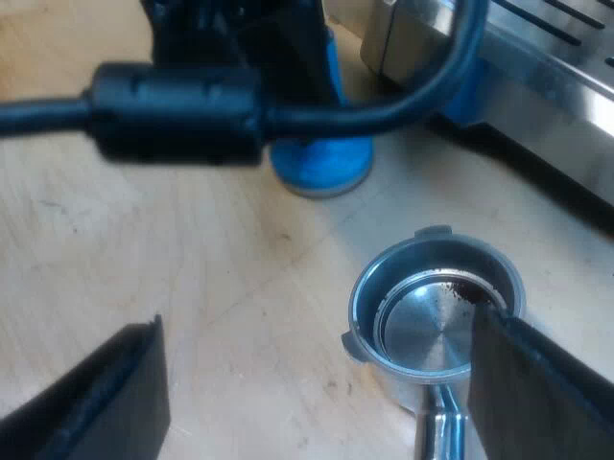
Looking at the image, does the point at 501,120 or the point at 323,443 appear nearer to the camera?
the point at 323,443

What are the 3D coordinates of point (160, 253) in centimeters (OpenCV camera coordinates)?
(-7.2, 0.6, 27.2)

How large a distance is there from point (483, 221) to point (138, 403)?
8.00 inches

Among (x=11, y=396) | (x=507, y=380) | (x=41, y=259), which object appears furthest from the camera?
(x=41, y=259)

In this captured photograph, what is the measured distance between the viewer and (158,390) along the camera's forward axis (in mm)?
107

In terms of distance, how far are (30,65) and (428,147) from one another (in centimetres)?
24.8

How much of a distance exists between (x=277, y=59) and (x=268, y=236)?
0.290ft

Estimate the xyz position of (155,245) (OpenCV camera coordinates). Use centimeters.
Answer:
(-7.5, 0.2, 27.5)

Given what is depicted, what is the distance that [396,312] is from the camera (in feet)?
0.738

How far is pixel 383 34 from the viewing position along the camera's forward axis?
287 mm

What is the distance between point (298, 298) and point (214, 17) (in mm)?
128

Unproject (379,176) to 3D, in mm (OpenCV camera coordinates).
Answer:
(31, -31, 287)

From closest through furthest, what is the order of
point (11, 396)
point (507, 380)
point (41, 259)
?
1. point (507, 380)
2. point (11, 396)
3. point (41, 259)

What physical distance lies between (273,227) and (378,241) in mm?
49

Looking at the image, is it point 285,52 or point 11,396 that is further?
point 11,396

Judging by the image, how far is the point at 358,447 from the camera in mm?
215

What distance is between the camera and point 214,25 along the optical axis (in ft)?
0.519

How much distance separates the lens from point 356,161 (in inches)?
10.81

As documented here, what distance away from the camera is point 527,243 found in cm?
25.8

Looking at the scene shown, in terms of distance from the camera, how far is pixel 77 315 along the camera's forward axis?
25.7 cm

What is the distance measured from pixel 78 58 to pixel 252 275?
0.200 m

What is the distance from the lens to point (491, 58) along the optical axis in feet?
0.816

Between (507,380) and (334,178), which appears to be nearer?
(507,380)
